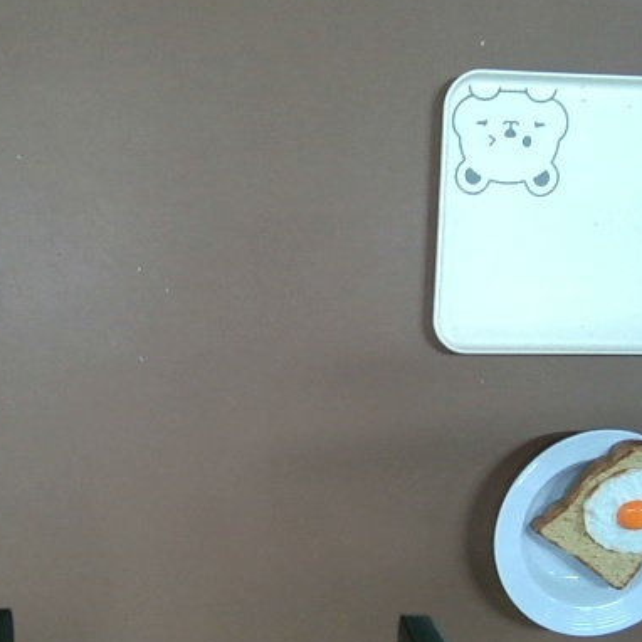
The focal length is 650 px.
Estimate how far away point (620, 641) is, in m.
0.717
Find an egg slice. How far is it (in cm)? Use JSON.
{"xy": [634, 510], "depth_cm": 61.2}
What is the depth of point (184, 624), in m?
0.675
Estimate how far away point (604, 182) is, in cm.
63.9
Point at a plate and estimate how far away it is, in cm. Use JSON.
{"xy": [610, 202], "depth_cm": 64.2}
